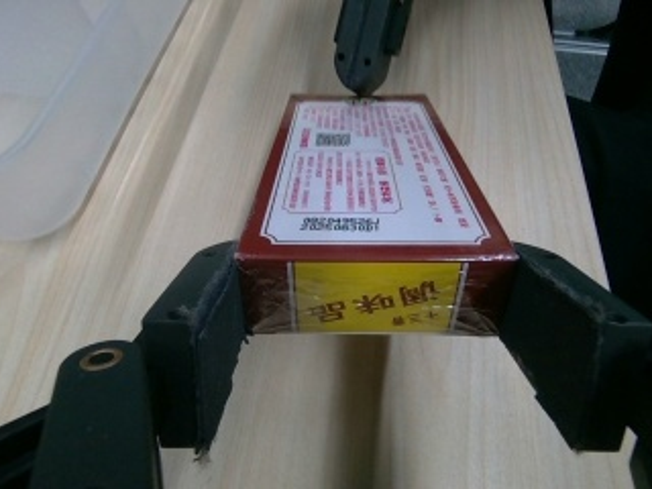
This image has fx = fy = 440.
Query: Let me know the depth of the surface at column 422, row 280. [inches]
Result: 3.4
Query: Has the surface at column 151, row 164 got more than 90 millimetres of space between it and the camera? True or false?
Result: True
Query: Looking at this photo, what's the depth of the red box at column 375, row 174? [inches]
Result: 4.5
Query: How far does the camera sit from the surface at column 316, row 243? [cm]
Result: 8.8
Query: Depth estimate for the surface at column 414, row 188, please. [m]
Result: 0.106
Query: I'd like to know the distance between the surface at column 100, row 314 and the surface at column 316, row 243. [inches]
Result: 4.7
